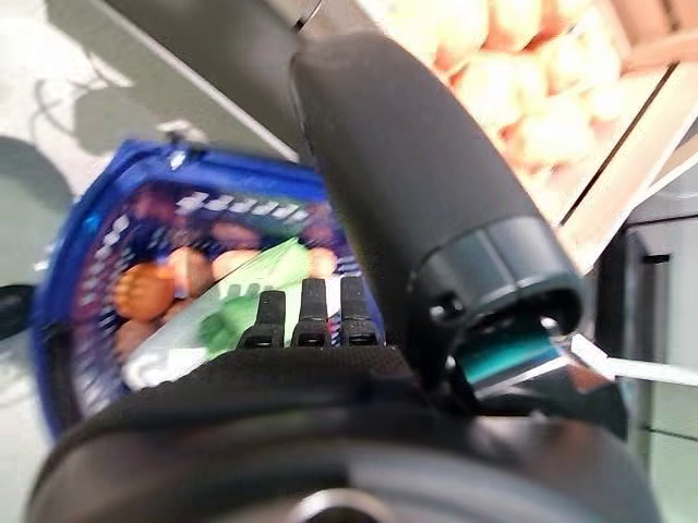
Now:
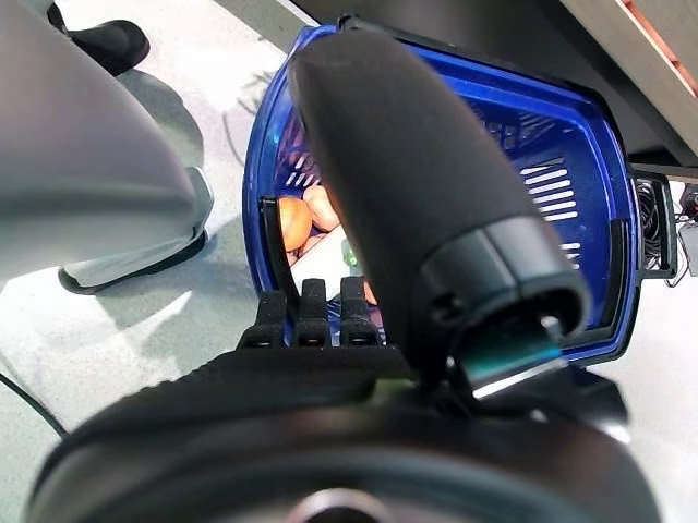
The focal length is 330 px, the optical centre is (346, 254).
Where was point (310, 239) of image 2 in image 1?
[172, 307]
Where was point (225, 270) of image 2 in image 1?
hidden
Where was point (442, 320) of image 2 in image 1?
on the gripper
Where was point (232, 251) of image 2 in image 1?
hidden
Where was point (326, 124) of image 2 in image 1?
on the gripper
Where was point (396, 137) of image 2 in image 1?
moved
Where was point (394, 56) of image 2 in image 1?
on the gripper
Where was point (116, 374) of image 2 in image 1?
out of view
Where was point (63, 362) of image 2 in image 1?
out of view
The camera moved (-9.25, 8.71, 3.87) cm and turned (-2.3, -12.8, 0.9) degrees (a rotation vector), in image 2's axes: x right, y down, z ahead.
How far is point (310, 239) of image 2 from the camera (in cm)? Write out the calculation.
In image 1: (172, 307)
Lens distortion: small
Corrected for the turn = (172, 307) rotated by (2.3, 12.8, -0.9) degrees = (259, 292)
Disparity in y = 292 - 239 = 53 px
Pixels from centre = 292 - 254 = 38 px
Depth = (focal length · move down - pixels from centre · move ahead) / disparity = (330 · 8.71 - 38 · 3.87) / 53 = (2874.3 - 147.06) / 53 = 2727.24 / 53 = 51.5 cm
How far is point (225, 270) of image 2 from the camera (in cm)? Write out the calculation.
In image 1: hidden, so can't triangulate
Estimated depth ≈ 55.3 cm
